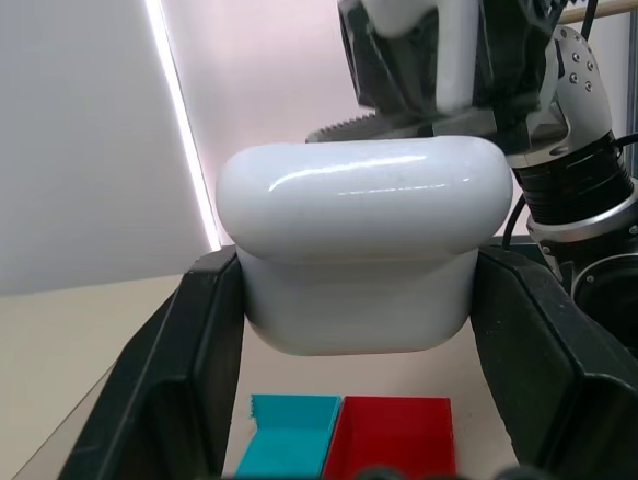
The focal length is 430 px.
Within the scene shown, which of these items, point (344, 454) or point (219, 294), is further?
point (344, 454)

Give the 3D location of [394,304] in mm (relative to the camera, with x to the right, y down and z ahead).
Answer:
(15, 13, 88)

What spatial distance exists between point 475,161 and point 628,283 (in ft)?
0.78

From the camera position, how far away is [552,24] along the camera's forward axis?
0.376ft

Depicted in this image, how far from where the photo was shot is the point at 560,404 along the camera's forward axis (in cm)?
6.2

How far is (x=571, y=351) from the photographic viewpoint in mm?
62

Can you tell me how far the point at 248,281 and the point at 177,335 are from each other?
24mm

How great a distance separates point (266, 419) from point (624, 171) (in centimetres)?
28.8

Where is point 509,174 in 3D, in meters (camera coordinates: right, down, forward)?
(0.033, -0.011, 0.074)

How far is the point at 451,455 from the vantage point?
27.1 cm

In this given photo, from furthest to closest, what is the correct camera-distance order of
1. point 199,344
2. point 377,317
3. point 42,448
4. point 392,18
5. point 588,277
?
point 42,448, point 588,277, point 392,18, point 377,317, point 199,344

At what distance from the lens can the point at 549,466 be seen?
6.7 centimetres

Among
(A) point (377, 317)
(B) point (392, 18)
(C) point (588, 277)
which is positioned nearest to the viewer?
(A) point (377, 317)

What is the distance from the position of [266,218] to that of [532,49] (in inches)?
3.54

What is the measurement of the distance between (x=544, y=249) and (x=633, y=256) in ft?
0.16

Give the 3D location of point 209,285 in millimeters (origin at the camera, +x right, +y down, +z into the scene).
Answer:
(-20, 8, 77)

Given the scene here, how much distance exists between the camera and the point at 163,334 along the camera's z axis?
67 millimetres

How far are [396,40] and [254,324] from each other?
0.293 feet

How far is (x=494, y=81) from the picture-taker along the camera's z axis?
0.12 meters

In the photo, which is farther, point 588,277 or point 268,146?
point 588,277

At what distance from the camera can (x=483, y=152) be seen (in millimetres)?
73

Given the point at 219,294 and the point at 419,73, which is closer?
the point at 219,294

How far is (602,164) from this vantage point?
24.5 centimetres
